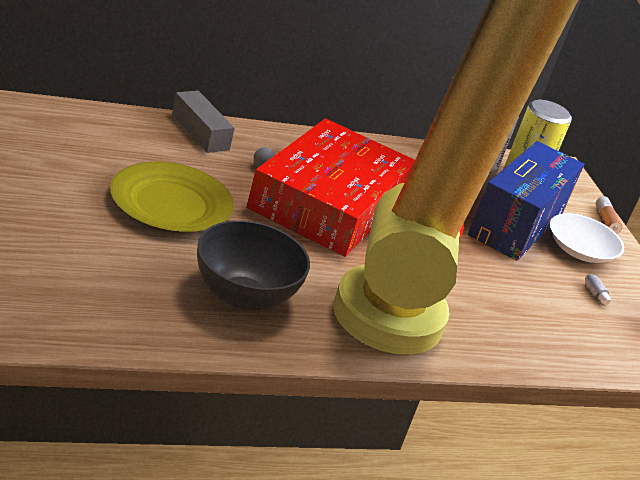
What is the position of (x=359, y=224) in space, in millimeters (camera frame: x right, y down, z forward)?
(49, -19, 1319)

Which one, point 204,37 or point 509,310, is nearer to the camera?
point 509,310

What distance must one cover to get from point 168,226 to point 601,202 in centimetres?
68.0

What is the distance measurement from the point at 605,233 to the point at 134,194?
664 millimetres

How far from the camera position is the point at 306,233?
52.78 inches

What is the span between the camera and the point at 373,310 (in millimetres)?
1193

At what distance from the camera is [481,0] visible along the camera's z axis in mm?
1741

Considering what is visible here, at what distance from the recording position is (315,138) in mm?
1439

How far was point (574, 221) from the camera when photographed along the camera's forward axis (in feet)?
4.97

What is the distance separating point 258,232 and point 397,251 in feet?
0.64

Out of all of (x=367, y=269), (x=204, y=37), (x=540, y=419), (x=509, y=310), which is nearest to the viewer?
(x=367, y=269)

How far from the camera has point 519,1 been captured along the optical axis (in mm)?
989

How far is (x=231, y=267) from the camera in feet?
4.07

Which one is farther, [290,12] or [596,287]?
[290,12]

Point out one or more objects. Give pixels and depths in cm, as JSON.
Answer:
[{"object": "ball", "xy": [262, 156], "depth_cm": 143.5}, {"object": "plug", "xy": [597, 289], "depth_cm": 138.2}]

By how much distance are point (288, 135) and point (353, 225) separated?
29.7 centimetres

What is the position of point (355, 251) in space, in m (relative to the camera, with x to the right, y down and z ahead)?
(0.045, 0.015, 1.346)

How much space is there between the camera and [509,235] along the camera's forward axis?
1412 mm
